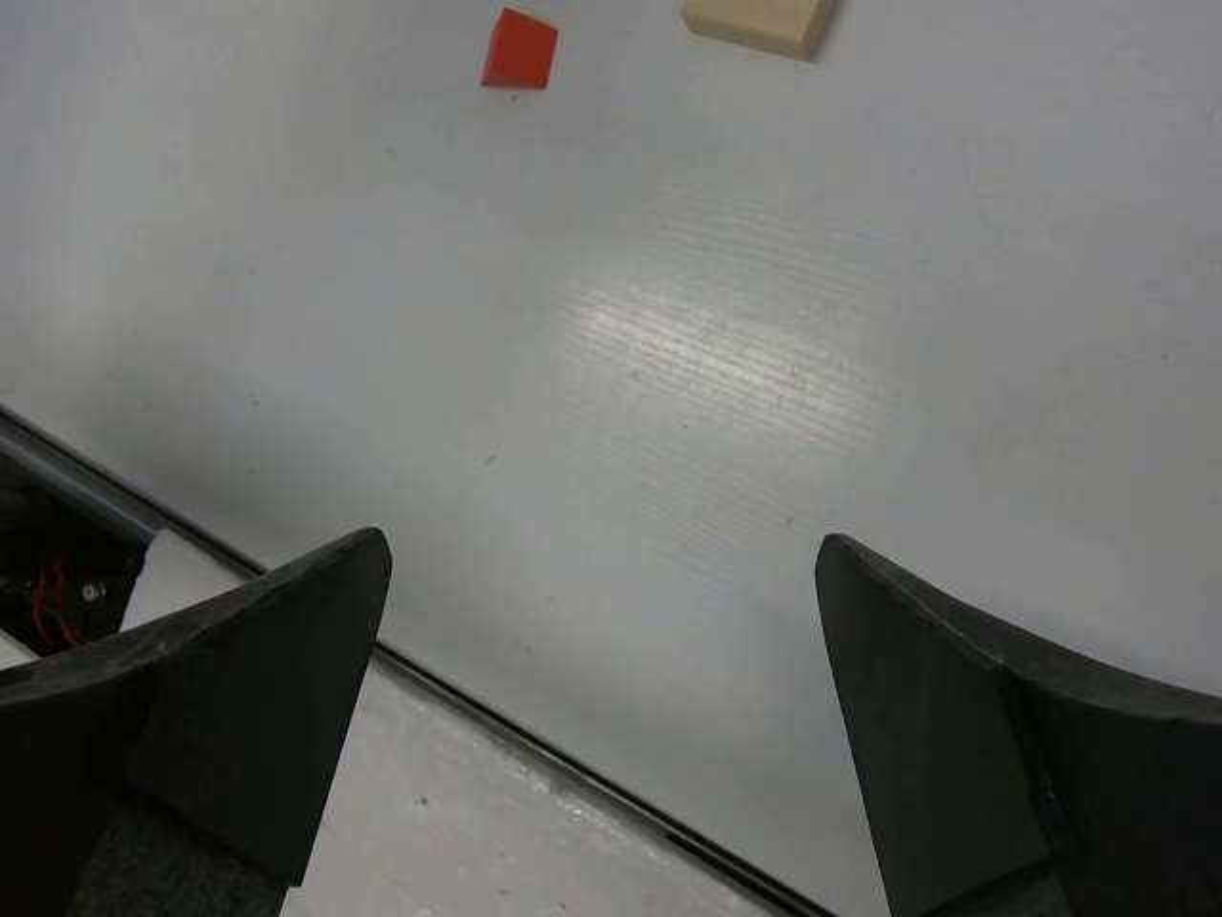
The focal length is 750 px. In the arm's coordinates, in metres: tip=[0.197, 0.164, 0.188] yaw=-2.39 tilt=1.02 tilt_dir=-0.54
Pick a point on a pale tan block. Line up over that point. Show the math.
Pale tan block: pixel (766, 33)
Going straight down, the gripper lands at: (788, 534)
Offset right in the picture ≈ -0.001 m
Offset up in the picture ≈ 0.205 m
Picture right, in the arm's axes = (cos(yaw), sin(yaw)) = (cos(-2.39), sin(-2.39)) = (-0.731, -0.683)
Picture up, in the arm's axes = (-sin(yaw), cos(yaw)) = (0.683, -0.731)
Move = offset right × picture right + offset up × picture up = -0.001 × (-0.731, -0.683) + 0.205 × (0.683, -0.731) = (0.141, -0.149) m
Target = tip + move = (0.197, 0.164) + (0.141, -0.149) = (0.338, 0.015) m
Length of the move = √(0.141² + (-0.149)²) = 0.205 m
Already lined up (within 0.02 m)? 0.205 ≥ 0.02, so no
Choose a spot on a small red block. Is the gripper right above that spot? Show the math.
Small red block: pixel (524, 42)
Going straight down, the gripper lands at: (788, 534)
Offset right in the picture ≈ -0.118 m
Offset up in the picture ≈ 0.233 m
Picture right, in the arm's axes = (cos(yaw), sin(yaw)) = (cos(-2.39), sin(-2.39)) = (-0.731, -0.683)
Picture up, in the arm's axes = (-sin(yaw), cos(yaw)) = (0.683, -0.731)
Move = offset right × picture right + offset up × picture up = -0.118 × (-0.731, -0.683) + 0.233 × (0.683, -0.731) = (0.245, -0.090) m
Target = tip + move = (0.197, 0.164) + (0.245, -0.090) = (0.442, 0.074) m
Length of the move = √(0.245² + (-0.090)²) = 0.261 m
Lined up (within 0.02 m)? 0.261 ≥ 0.02, so no
